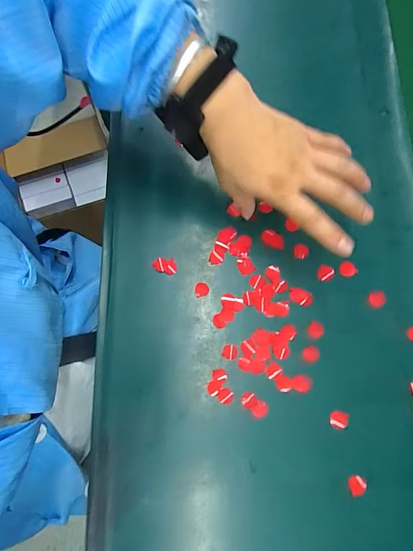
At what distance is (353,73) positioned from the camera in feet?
1.569

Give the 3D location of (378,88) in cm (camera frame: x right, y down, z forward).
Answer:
(21.1, -23.5, 47.1)

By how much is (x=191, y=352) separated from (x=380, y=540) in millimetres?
245

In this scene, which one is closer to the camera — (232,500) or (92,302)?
(232,500)

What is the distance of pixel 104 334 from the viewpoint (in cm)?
38.1

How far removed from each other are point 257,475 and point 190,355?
0.128m

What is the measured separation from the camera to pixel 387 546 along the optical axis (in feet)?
1.199

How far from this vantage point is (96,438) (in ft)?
1.169

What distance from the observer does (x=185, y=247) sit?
406 millimetres

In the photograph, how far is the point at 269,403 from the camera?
0.376 metres

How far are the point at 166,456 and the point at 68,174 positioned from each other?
2.876ft

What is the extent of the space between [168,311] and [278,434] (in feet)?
0.536

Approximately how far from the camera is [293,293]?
0.404 metres

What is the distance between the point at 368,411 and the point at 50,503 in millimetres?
422

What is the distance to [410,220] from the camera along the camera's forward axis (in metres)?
0.429

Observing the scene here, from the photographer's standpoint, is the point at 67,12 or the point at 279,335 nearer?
the point at 67,12

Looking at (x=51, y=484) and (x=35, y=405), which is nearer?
(x=35, y=405)

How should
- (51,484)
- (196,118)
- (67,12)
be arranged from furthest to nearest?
1. (51,484)
2. (196,118)
3. (67,12)

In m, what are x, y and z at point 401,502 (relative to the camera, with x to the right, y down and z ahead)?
(0.180, 0.213, 0.369)

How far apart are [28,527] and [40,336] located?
1.169ft

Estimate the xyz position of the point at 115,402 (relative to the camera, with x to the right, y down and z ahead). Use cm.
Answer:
(-9.6, 13.1, 36.7)

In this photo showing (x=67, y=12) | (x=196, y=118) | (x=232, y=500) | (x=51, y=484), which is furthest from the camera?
(x=51, y=484)

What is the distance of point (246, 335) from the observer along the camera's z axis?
0.389 metres
